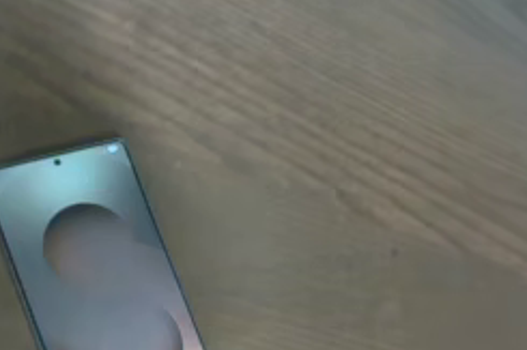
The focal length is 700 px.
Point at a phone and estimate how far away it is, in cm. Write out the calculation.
Position in the image: (117, 331)
Endpoints: (35, 334), (176, 281)
Size in the image = √((176 − 35)² + (334 − 281)²) = 151 px
Real size ≈ 7.4 cm
Depth = focal length × real size / size in the image = 700 × 7.4 / 151 = 34.3 cm
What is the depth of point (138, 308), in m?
0.35
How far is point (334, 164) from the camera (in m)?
0.45
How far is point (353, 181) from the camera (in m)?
0.46
